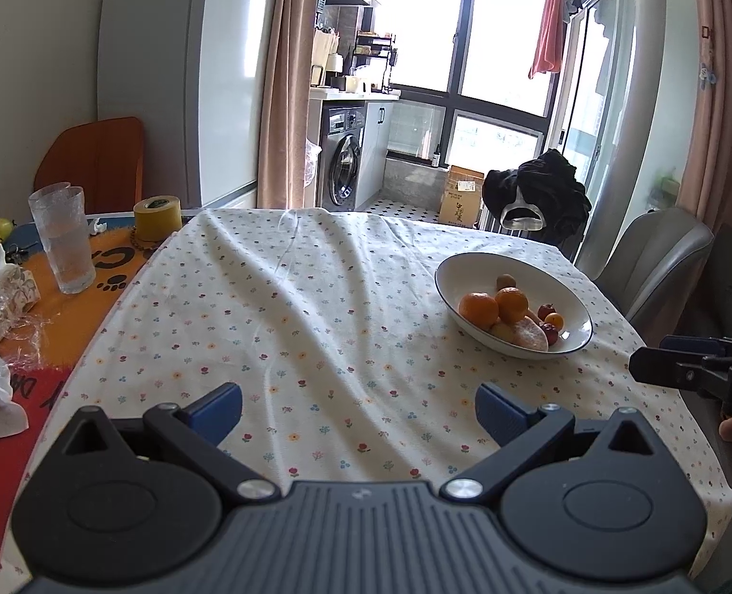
Of the point at 366,472 and the point at 512,122, the lower depth value goes to the point at 366,472.
Of the point at 97,387 and the point at 376,311, the one with the larger depth is the point at 376,311.
The actual distance between the point at 512,122 and the point at 360,286 is close to 2.716 m.
Checking the point at 595,223 against the point at 360,286, the farther from the camera turns out to be the point at 595,223.
The point at 234,263 lies at roughly 0.436 m from the camera.
The actual distance between the point at 366,472 and the point at 595,223 is close to 1.445 m.
